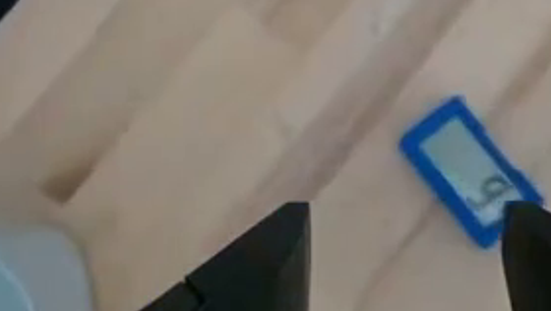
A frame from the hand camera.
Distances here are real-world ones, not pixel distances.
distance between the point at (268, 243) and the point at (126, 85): 10 inches
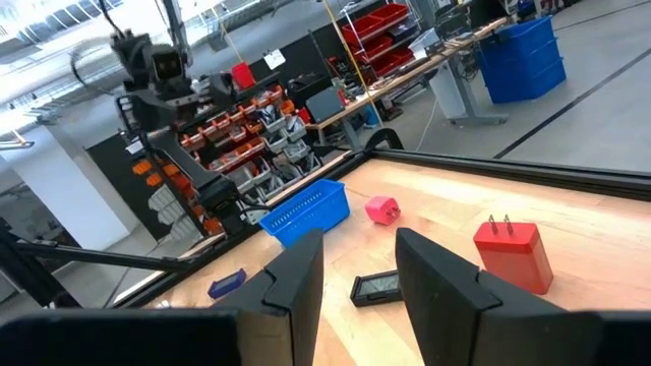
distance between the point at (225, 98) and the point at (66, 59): 174 inches
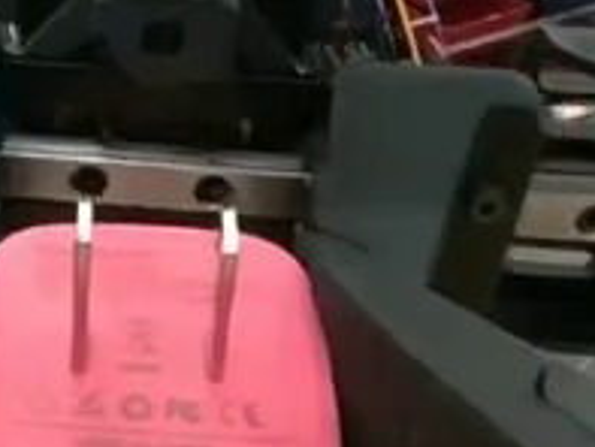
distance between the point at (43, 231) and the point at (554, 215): 4 inches
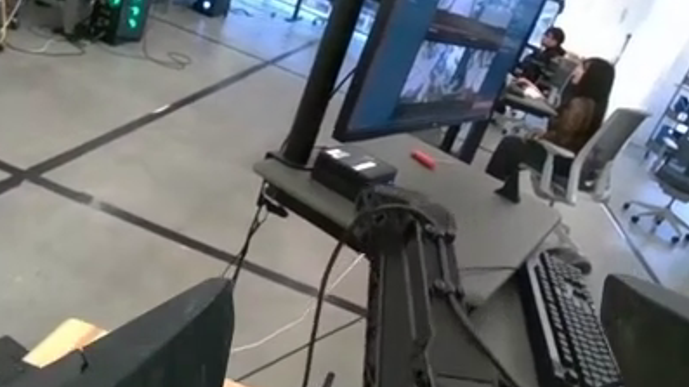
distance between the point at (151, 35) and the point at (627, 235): 177 inches
